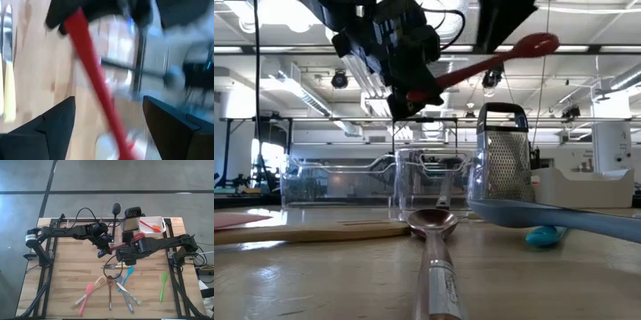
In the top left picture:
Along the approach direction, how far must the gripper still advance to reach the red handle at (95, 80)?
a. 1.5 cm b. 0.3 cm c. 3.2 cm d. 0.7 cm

c

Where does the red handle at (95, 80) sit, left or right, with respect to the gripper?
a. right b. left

b

